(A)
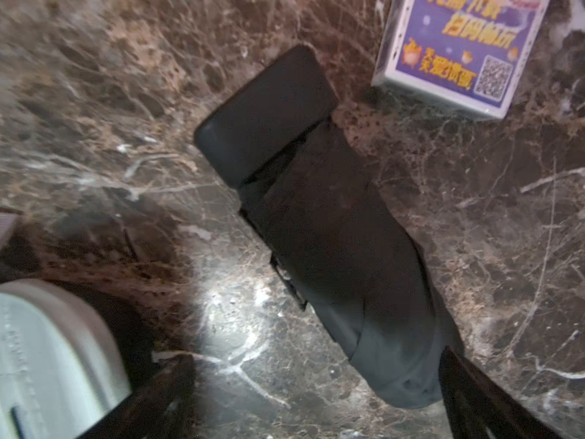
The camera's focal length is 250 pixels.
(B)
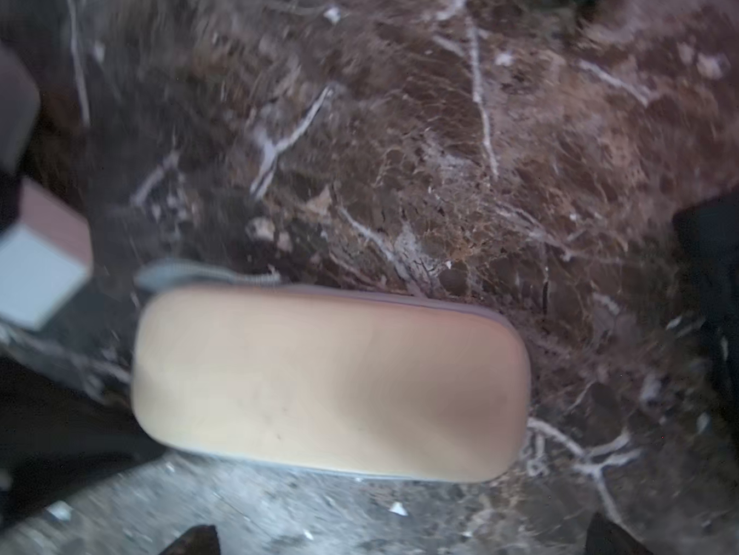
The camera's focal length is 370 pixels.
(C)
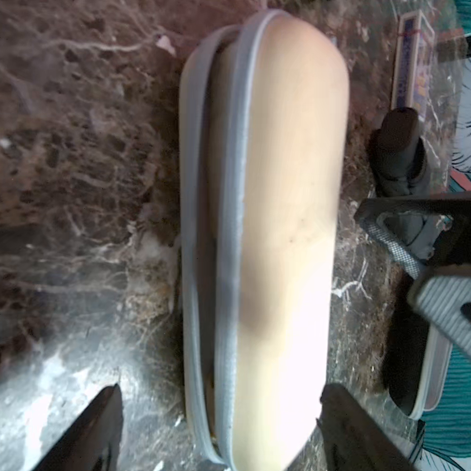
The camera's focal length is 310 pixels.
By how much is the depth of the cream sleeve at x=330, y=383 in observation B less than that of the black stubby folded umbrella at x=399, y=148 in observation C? 10.4 cm
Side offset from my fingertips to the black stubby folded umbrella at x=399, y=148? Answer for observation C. 15.2 cm to the right
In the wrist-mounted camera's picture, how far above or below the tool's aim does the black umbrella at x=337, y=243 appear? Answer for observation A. 4.1 cm up
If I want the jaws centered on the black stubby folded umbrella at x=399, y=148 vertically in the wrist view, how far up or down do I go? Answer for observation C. 2.1 cm up
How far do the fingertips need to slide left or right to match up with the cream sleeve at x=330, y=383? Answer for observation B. 3.3 cm to the left
